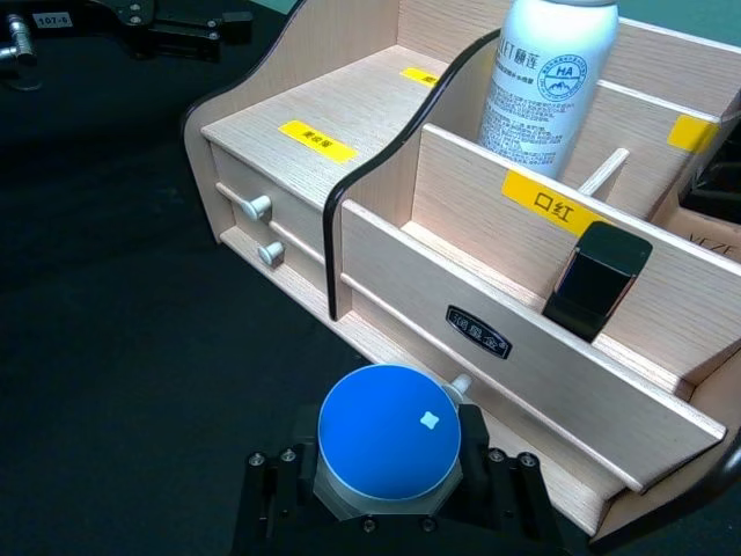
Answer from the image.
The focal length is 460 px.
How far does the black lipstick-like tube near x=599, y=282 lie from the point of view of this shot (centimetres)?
Approximately 14.0 cm
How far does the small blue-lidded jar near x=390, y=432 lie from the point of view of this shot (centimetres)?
Approximately 16.2 cm
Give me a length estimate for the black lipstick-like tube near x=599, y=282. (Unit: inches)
Approximately 1.5 in
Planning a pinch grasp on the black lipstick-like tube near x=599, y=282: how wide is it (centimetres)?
Approximately 1.8 cm
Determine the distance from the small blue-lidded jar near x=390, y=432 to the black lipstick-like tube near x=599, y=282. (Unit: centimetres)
Approximately 8.6 cm
